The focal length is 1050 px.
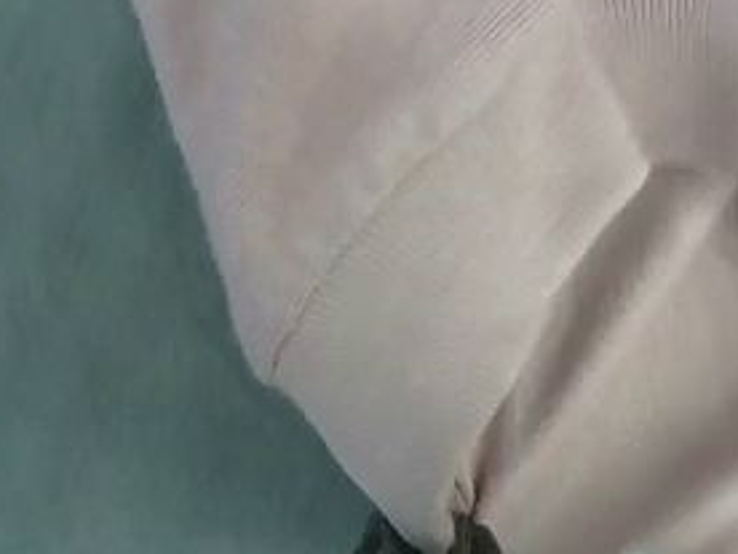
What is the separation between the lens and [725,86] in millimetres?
131

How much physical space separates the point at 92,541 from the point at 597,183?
0.087 m

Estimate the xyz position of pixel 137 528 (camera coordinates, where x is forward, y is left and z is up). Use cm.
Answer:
(15.1, 3.3, -3.6)

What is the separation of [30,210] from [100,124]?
1.5cm

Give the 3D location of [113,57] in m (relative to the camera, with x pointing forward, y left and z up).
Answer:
(0.133, 0.030, 0.026)

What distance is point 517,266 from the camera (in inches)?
5.28

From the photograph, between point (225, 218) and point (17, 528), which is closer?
point (225, 218)

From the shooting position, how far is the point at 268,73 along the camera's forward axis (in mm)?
130

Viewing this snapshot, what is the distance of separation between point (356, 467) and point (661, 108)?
5.9 cm

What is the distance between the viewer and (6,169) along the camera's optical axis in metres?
0.138

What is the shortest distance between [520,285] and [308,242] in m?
0.027

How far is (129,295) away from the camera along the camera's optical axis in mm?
141

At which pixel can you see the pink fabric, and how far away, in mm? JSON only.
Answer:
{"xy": [669, 164], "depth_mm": 135}

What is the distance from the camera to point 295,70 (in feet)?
0.426

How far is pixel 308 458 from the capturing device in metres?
0.146

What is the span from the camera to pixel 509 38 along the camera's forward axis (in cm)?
13.0
